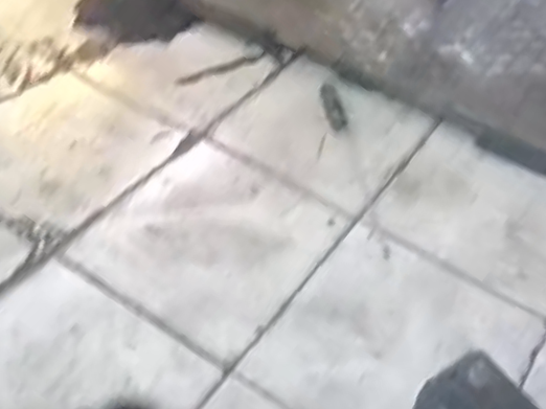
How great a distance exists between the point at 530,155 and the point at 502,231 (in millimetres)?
179

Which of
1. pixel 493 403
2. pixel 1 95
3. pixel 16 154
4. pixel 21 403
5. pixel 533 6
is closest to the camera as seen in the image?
pixel 493 403

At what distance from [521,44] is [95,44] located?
851mm

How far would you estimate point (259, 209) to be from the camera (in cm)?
94.9

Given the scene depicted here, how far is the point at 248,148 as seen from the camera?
104.0 centimetres

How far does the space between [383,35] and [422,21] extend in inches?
4.53

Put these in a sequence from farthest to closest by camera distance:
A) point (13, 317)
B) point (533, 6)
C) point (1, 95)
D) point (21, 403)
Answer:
point (533, 6), point (1, 95), point (13, 317), point (21, 403)

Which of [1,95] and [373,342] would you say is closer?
[373,342]

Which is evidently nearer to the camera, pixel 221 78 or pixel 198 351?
pixel 198 351

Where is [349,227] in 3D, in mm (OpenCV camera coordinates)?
(115, 34, 938)

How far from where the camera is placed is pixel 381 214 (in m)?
0.93

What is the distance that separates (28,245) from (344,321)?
435mm

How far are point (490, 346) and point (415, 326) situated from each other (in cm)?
9.8

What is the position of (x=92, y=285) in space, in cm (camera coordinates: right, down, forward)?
(-23.0, 10.4, 85.1)

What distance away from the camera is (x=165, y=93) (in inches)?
44.65

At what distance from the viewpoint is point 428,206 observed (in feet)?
3.12

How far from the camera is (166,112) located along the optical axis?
1.10m

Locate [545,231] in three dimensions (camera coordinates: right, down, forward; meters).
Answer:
(0.416, 0.041, 0.941)

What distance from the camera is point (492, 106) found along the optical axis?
42.98 inches

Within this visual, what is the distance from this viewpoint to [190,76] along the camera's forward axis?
3.819ft

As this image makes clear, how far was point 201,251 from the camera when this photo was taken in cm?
88.8

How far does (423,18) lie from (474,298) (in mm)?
714

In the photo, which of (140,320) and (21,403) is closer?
(21,403)
